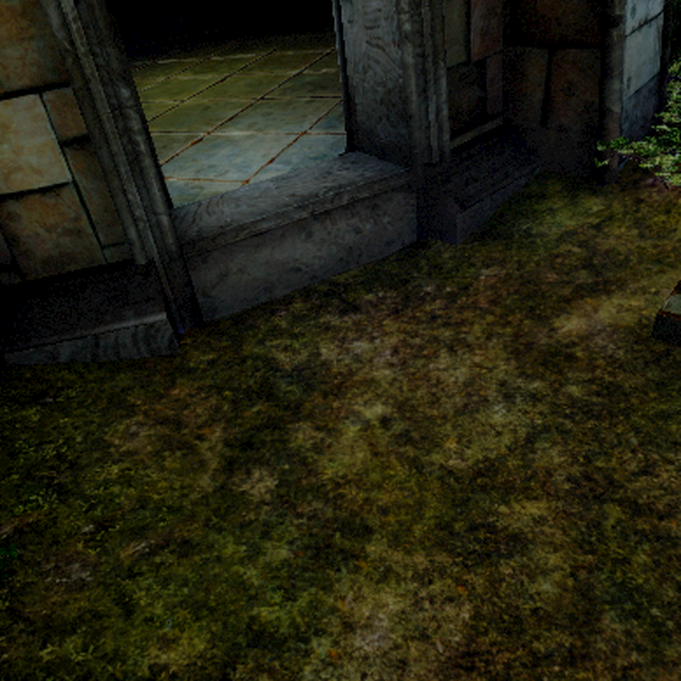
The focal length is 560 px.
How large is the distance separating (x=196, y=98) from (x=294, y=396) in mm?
5546

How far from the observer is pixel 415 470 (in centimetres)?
238

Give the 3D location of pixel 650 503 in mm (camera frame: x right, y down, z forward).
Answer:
(1103, 579, 2147)

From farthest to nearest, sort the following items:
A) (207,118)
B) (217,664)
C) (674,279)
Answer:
(207,118)
(674,279)
(217,664)

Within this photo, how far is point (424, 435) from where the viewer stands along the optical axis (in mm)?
2536

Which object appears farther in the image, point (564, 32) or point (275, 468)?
point (564, 32)

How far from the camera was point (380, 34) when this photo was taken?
11.0ft

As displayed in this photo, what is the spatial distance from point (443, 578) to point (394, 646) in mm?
296

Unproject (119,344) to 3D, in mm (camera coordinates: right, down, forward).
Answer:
(-1262, 15, 3093)

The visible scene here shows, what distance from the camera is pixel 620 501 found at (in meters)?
2.16

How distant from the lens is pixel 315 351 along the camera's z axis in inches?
124

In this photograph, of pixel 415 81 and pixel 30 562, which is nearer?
pixel 30 562

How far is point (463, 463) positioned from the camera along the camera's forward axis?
239cm

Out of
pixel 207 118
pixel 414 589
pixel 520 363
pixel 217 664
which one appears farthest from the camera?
pixel 207 118

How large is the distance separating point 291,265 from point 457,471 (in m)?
1.78

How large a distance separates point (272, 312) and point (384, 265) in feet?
2.77

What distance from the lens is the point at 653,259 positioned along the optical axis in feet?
10.4

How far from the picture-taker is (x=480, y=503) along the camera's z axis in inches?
87.3

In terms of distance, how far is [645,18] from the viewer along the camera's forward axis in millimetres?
3518

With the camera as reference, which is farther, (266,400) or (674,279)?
(674,279)

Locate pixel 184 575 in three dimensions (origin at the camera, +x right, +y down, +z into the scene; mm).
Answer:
(-560, 827, 1988)

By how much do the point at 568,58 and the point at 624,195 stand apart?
0.92 metres

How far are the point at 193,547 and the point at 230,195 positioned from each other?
243cm
